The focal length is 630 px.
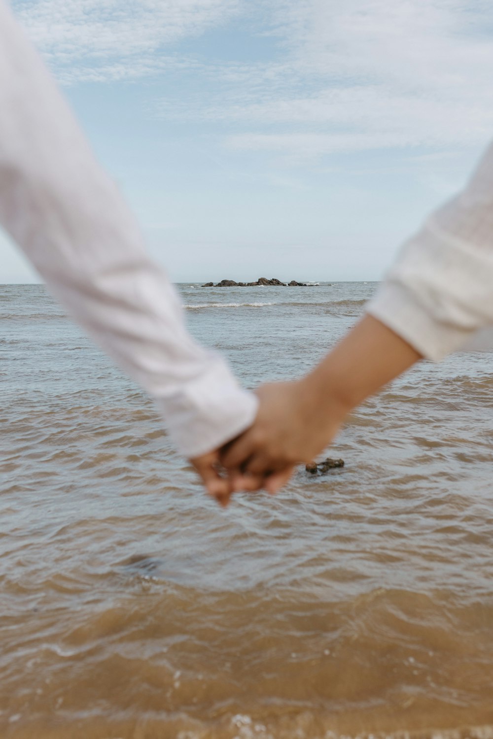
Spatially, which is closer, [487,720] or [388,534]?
[487,720]

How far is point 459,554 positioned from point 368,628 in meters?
0.66

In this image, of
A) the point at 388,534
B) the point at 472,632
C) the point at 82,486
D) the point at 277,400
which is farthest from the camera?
the point at 82,486

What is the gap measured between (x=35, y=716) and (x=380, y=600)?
1113mm

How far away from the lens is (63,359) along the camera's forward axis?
313 inches

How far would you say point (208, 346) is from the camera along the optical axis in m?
10.0

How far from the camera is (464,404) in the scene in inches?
197

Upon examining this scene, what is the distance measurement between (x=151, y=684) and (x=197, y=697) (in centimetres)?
14

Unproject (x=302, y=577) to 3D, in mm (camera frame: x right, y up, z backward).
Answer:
(204, -752, -2273)

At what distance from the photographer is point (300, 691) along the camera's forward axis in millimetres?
1705

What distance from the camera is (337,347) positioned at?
48.1 inches

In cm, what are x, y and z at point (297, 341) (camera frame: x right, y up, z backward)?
(85, 47, -1043)

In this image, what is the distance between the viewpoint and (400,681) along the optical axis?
1732mm

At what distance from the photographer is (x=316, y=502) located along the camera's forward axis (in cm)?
300

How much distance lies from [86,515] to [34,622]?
86 cm

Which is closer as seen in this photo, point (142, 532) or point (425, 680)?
point (425, 680)

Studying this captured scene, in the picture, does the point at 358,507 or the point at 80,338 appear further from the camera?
the point at 80,338

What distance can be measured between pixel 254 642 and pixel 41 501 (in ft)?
5.27

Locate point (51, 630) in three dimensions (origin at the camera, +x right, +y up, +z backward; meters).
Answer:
(-0.63, -0.84, -2.03)

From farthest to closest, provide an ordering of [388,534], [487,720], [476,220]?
1. [388,534]
2. [487,720]
3. [476,220]

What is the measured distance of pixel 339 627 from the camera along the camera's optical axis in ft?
6.46

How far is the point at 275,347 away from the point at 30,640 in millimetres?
7716

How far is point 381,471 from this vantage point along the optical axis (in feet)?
11.1
